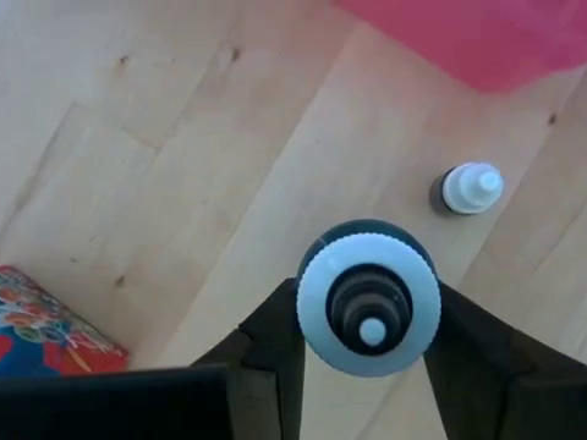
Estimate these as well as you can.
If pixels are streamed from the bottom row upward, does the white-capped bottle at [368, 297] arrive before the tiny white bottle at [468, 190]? Yes.
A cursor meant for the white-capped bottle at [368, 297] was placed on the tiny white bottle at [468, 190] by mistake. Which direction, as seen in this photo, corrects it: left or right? Left.
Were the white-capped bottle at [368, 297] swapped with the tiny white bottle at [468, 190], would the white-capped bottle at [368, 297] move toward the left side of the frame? No.
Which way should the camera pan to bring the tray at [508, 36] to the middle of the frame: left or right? Right.
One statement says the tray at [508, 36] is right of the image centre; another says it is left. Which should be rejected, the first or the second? The second.
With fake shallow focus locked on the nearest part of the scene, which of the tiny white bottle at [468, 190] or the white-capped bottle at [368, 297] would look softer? The tiny white bottle.
